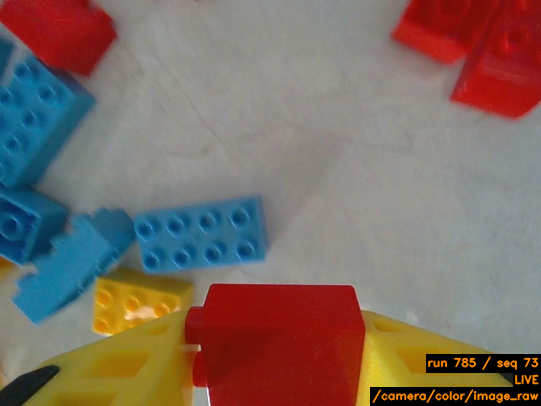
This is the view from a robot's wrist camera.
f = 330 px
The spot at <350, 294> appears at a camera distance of 3.4 in.
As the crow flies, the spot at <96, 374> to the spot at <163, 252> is 3.9 in.
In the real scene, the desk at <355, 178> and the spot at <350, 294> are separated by 3.7 in, point to point.
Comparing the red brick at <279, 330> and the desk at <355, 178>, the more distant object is the desk.
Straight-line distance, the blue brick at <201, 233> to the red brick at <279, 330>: 3.7 in.
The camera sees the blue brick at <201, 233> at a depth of 6.3 in.
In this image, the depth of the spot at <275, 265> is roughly 7.1 in.
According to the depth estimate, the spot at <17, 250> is 6.9 in from the camera.
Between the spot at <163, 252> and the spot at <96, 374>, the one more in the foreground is the spot at <96, 374>.
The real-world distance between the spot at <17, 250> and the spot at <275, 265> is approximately 5.4 in.
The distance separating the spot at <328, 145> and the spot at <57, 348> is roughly 8.0 in.
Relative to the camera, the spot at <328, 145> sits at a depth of 6.6 in.
